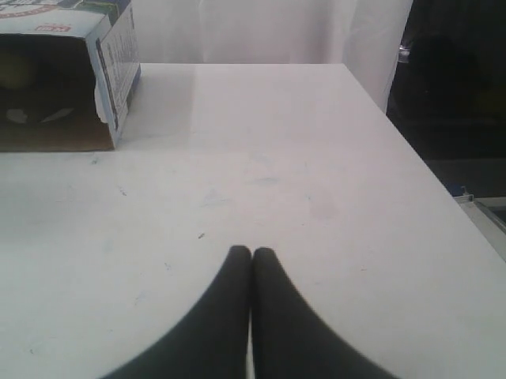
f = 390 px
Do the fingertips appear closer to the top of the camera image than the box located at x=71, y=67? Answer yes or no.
No.
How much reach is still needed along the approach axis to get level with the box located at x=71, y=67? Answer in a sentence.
In the pointing direction, the distance still to close between the jaws and the box located at x=71, y=67 is 0.325 m.
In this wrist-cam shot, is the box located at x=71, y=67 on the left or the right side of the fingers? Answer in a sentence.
In the photo, the box located at x=71, y=67 is found to the left of the gripper.
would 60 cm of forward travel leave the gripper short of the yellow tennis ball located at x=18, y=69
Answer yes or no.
No
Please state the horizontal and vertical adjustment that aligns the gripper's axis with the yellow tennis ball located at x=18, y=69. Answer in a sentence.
To line the gripper up with the yellow tennis ball located at x=18, y=69 in its own frame, it should move 0.243 m left and 0.029 m up.
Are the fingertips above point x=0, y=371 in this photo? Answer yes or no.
Yes.
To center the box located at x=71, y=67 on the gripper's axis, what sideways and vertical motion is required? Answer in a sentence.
The in-plane displacement from the gripper axis to the box located at x=71, y=67 amounts to 0.185 m left and 0.032 m up.
